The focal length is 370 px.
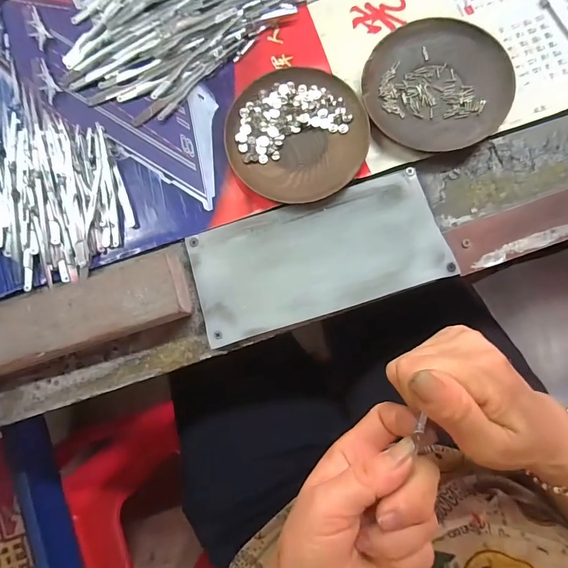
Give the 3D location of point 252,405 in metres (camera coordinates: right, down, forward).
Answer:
(-0.039, 0.152, 0.462)

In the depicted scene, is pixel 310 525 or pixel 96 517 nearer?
pixel 310 525

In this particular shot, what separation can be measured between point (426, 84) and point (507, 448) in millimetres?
280

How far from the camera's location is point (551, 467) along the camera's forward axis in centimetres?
21.8

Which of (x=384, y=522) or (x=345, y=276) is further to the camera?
(x=345, y=276)

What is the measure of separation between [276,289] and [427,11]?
0.917 feet

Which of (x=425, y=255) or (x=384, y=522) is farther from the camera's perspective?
(x=425, y=255)

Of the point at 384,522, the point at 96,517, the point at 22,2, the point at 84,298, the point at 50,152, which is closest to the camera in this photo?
the point at 384,522

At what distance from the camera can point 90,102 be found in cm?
33.3

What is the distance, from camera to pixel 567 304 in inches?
30.68

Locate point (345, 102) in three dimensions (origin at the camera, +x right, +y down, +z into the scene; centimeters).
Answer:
(5.1, -15.0, 30.5)

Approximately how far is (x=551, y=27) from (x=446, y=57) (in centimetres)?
9.8

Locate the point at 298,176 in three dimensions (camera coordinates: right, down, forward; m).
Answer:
(0.012, -0.089, 0.304)

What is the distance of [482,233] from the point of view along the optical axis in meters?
0.294

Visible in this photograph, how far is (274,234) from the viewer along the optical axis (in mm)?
298

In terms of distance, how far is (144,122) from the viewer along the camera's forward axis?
1.073 ft

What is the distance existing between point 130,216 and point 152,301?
8.8 centimetres

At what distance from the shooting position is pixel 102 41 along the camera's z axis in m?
0.336

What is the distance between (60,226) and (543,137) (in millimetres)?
406

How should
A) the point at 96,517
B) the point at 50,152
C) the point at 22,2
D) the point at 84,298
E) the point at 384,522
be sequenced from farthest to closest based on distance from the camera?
the point at 96,517 > the point at 22,2 > the point at 50,152 > the point at 84,298 > the point at 384,522

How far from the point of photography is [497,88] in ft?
0.972

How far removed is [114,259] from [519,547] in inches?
14.37

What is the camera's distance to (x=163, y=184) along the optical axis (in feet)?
1.044
